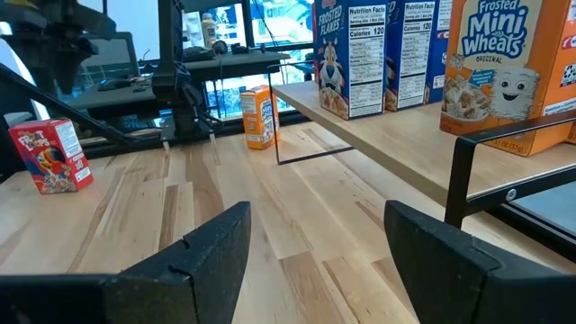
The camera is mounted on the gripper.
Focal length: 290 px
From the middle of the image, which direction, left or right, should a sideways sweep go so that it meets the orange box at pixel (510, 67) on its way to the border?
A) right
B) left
A

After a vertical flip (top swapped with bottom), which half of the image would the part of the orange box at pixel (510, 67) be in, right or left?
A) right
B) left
A

